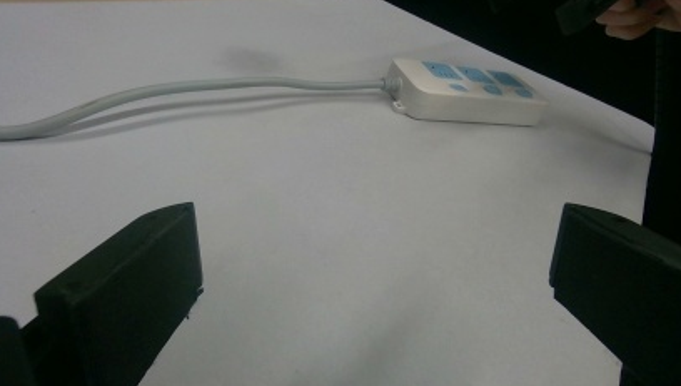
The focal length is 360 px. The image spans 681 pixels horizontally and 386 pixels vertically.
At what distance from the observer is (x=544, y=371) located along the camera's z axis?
17.3cm

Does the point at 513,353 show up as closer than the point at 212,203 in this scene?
Yes

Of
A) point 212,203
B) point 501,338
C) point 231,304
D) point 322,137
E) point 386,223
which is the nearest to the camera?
point 231,304

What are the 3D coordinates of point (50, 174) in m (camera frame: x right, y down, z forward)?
(-0.152, -0.010, 0.189)

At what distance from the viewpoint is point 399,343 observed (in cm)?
16.6

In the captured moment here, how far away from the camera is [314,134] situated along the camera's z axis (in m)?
0.28

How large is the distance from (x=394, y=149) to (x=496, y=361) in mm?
166

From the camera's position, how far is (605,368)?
18.3 cm

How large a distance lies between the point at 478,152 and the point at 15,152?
319mm

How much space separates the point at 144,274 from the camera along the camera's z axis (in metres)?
0.06

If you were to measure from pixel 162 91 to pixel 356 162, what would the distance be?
14.1 cm

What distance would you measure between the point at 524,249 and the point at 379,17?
432 millimetres

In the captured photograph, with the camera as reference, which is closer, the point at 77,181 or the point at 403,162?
the point at 77,181

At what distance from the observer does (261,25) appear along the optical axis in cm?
40.7

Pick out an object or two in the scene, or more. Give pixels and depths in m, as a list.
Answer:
- strip [468,92]: 0.337 m

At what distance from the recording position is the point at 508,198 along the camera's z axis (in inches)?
10.84

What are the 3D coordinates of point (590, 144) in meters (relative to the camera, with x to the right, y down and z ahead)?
(0.270, -0.052, 0.388)

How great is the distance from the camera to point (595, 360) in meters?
0.18
